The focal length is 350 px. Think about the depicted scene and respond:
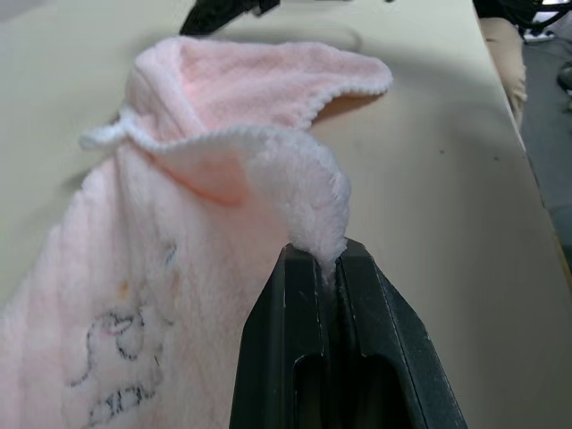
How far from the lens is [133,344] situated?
0.445 feet

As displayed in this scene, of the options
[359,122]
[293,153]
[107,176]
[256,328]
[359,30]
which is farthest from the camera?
[359,30]

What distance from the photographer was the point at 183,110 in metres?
0.217

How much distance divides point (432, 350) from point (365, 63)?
0.999 feet

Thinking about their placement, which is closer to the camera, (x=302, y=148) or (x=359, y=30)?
(x=302, y=148)

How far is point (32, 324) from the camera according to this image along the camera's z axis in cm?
14.0

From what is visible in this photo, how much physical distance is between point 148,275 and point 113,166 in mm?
85

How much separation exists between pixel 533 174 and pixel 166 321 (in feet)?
0.794

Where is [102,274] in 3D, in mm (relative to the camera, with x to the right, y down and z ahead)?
(-84, 26, 158)

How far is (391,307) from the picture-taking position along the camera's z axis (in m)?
0.066

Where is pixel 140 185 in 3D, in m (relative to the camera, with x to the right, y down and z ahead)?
(-0.076, -0.017, 0.182)

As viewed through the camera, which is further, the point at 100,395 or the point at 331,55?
the point at 331,55

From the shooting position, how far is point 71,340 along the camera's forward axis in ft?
0.454

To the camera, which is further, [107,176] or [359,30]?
[359,30]

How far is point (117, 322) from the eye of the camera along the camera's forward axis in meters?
0.142

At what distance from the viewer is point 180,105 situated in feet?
0.719

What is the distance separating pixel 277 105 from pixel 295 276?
20.4 centimetres

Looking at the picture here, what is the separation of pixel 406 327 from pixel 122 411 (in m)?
0.109

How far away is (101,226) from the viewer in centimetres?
17.5

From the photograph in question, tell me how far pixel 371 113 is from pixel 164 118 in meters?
0.157

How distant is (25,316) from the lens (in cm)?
14.1

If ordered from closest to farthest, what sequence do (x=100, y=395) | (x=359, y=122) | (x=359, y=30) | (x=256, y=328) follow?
(x=256, y=328) < (x=100, y=395) < (x=359, y=122) < (x=359, y=30)

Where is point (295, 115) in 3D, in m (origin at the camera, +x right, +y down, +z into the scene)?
(0.006, -0.072, 0.246)
